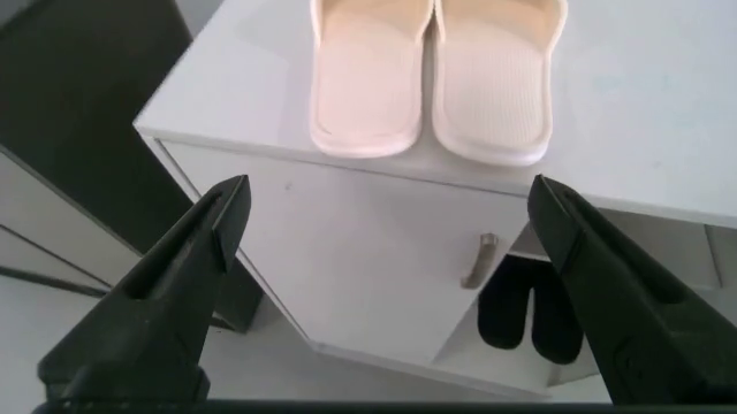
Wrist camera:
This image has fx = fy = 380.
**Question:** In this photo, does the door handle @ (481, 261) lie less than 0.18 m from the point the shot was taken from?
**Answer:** no

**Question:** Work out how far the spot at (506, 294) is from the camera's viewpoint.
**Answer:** roughly 0.642 m

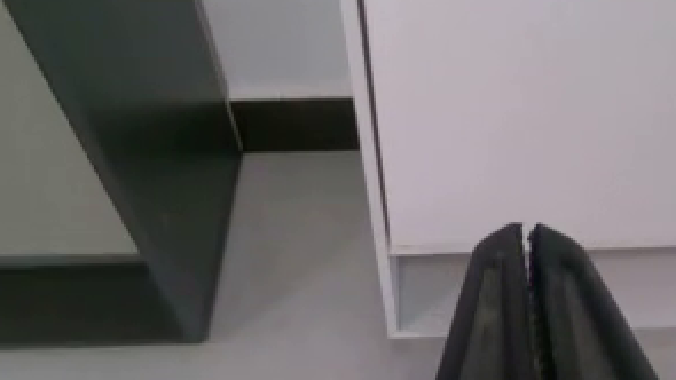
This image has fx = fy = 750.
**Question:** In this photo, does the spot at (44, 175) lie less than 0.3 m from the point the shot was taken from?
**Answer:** no

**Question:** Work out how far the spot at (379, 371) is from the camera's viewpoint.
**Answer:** roughly 0.686 m

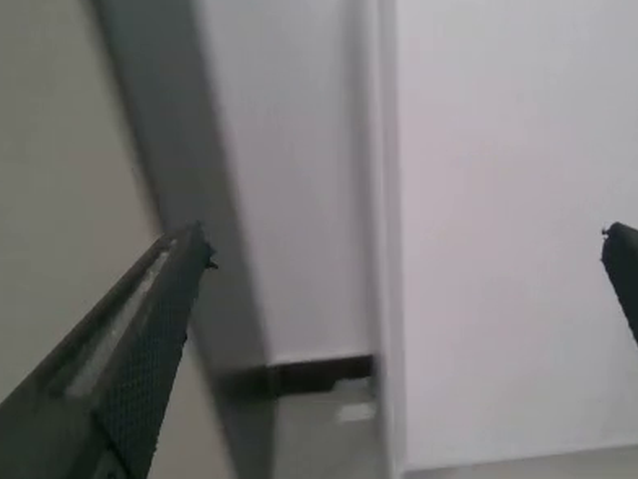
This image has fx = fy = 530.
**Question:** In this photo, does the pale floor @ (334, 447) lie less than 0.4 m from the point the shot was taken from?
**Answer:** no

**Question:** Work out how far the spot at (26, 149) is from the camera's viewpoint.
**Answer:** roughly 0.412 m

